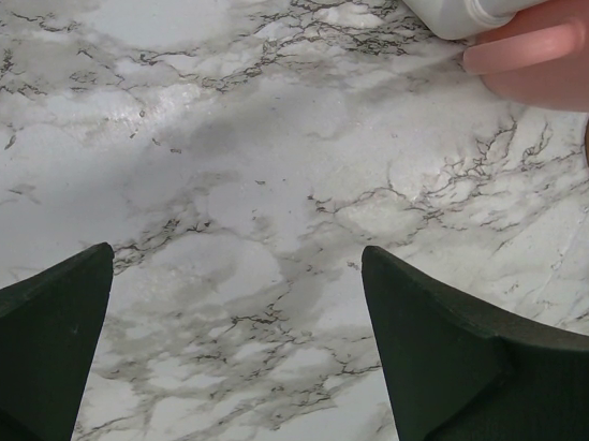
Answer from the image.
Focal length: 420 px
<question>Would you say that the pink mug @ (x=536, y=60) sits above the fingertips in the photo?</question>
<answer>Yes</answer>
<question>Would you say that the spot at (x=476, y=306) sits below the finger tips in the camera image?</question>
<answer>Yes</answer>
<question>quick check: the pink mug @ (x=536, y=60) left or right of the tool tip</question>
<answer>Right</answer>
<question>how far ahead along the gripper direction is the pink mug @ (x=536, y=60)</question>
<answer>3.0 inches</answer>
